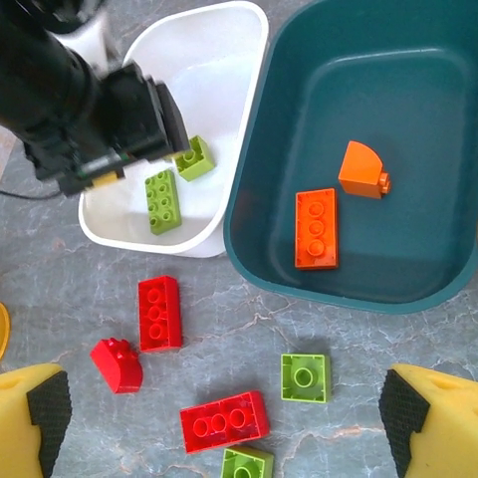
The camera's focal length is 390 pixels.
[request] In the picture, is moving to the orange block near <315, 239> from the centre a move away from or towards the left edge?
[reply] away from
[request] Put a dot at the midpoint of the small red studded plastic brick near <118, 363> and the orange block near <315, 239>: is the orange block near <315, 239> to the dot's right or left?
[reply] right
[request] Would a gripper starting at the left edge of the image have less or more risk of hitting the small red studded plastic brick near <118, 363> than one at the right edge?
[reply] more
